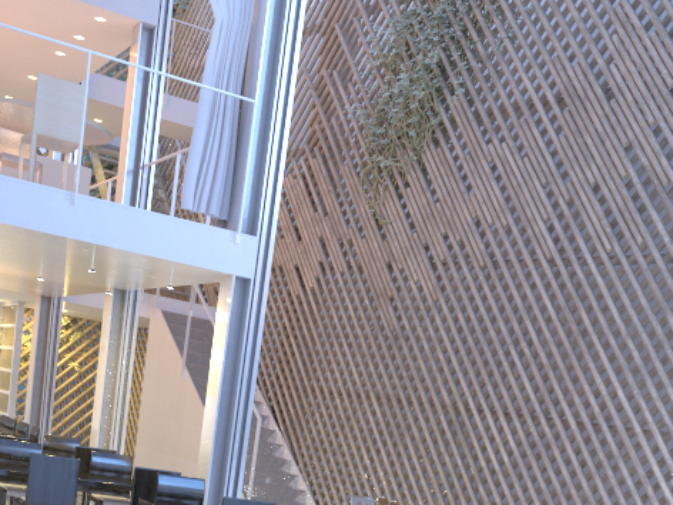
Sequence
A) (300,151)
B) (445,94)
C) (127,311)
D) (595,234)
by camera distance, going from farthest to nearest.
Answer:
1. (300,151)
2. (445,94)
3. (127,311)
4. (595,234)

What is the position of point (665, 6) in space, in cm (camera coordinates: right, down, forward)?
(148, -103, 594)

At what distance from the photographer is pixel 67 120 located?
5.01 metres

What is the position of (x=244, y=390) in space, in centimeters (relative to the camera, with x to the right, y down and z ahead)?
(-39, 56, 508)

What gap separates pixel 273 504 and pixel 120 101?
5.44 metres

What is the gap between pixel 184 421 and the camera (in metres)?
8.17

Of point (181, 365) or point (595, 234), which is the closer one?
point (595, 234)

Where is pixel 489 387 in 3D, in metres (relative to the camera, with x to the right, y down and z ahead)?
(0.81, 0.68, 6.37)

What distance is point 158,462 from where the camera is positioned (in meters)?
8.42

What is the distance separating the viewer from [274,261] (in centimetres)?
866

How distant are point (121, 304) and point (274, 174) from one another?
197 centimetres

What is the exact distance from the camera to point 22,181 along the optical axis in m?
4.77

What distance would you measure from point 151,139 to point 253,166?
1851 millimetres

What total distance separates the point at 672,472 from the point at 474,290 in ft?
6.01

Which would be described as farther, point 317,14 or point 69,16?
point 317,14

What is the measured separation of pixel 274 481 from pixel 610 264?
2883 mm

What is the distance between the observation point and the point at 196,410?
805 cm

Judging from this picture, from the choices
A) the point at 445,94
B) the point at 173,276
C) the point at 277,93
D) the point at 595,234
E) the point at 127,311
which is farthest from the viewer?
the point at 445,94

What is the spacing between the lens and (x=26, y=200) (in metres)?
4.77

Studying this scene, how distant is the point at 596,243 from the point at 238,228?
184 cm

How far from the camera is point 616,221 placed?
5.95m

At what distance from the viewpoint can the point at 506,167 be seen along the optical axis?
6.66m

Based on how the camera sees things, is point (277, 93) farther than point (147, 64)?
No
